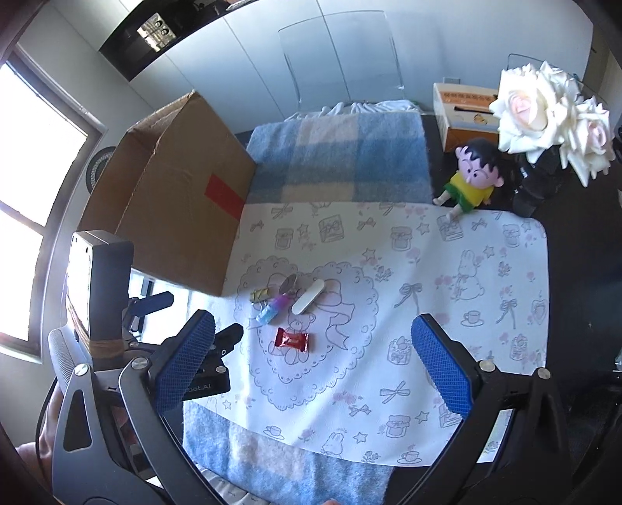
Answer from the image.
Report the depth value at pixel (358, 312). 318 mm
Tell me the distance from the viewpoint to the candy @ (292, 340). 316 mm
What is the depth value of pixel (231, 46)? 834 mm
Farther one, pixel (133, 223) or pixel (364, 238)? pixel (364, 238)
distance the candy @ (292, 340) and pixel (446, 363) 265 mm
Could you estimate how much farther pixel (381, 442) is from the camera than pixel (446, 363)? 157 mm
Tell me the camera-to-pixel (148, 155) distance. 463 mm
